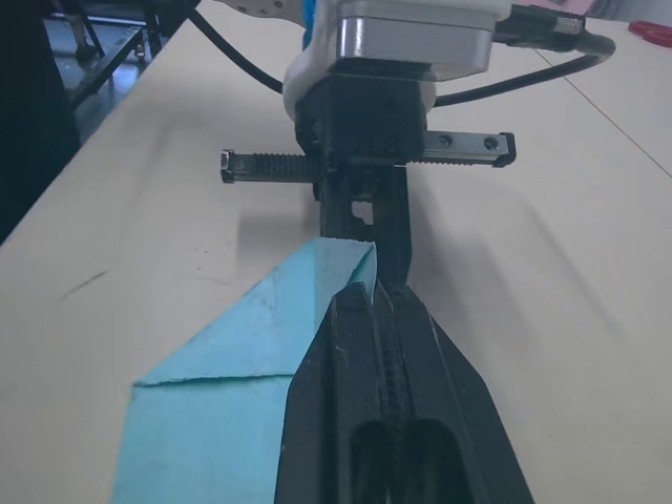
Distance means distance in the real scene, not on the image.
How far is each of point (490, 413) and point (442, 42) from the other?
8.2 centimetres

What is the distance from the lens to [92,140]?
0.24 m

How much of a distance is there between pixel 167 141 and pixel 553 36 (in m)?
0.21

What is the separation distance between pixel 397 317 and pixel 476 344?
4.56 inches

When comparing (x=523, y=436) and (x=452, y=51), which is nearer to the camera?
(x=452, y=51)

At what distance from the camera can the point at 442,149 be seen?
0.16 metres

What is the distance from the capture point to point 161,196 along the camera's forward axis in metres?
0.21

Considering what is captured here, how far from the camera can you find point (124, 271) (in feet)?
0.58

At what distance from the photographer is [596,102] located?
1.284 ft

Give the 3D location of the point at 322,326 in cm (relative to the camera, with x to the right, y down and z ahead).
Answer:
(-0.3, 1.4, 7.7)

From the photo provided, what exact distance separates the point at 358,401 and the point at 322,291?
0.05 m

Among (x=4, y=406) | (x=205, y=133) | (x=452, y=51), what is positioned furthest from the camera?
(x=205, y=133)

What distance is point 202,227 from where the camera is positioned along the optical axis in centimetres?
20.2

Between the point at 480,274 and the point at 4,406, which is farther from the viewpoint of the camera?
the point at 480,274

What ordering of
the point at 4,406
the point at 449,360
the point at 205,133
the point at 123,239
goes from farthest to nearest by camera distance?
1. the point at 205,133
2. the point at 123,239
3. the point at 4,406
4. the point at 449,360

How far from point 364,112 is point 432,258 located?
0.310 feet

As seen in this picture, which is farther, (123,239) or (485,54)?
(123,239)

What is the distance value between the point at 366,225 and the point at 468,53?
67 mm

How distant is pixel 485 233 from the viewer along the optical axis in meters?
0.23

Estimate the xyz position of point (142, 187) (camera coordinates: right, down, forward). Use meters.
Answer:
(-0.103, -0.033, 0.216)

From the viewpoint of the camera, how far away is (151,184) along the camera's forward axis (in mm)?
219

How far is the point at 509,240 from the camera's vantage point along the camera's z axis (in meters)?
0.23

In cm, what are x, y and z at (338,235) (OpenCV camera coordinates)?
(0.1, -0.5, 14.1)
